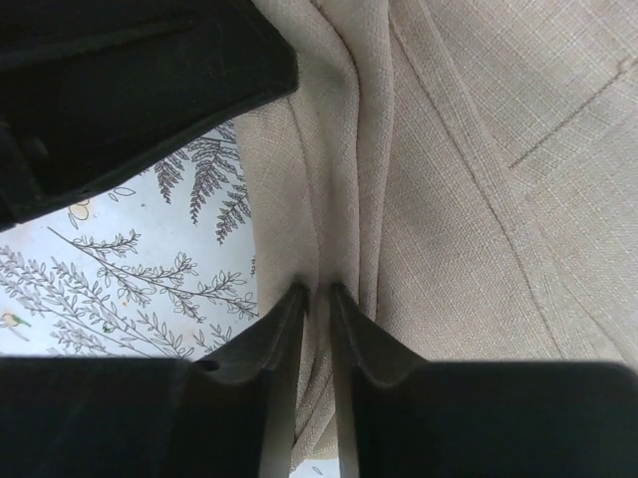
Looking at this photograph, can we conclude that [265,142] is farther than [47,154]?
Yes

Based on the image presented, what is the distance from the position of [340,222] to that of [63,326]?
157mm

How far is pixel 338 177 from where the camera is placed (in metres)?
0.127

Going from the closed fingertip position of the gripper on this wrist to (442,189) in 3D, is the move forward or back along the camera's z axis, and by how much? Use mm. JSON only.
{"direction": "back", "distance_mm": 24}

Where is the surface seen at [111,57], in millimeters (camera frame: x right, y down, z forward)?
(-39, -35, 73)

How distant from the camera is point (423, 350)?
0.153m

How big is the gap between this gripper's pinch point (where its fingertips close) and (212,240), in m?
0.047

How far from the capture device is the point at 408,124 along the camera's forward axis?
11.9 cm

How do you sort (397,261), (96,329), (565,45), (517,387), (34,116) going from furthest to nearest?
(96,329) → (397,261) → (565,45) → (34,116) → (517,387)

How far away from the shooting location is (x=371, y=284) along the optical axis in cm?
14.3

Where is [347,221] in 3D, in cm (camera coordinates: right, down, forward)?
(0.9, -0.7, 13.2)

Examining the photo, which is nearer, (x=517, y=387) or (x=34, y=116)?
(x=517, y=387)

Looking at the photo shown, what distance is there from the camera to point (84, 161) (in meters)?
0.071

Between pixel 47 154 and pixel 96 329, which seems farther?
pixel 96 329

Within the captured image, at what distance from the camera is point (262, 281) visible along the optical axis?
0.504 feet

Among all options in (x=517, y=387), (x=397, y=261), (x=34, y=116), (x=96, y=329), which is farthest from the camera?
(x=96, y=329)

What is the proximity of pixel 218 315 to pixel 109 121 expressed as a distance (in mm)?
112

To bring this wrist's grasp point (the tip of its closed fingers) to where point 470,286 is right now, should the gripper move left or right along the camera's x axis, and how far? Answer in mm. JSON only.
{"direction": "right", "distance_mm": 54}

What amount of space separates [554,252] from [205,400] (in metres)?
0.127

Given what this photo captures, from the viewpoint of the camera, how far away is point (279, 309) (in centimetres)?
11.6

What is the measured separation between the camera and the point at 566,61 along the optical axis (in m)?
0.108

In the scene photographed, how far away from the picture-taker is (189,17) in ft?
0.269

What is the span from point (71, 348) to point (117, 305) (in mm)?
46

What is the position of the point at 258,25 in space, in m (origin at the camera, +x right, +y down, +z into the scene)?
(-0.015, -0.054, 0.096)

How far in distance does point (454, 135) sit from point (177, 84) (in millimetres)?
79

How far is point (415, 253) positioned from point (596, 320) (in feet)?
0.234

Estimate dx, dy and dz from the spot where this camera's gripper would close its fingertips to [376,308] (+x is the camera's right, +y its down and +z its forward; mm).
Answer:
(23, 6, 1)
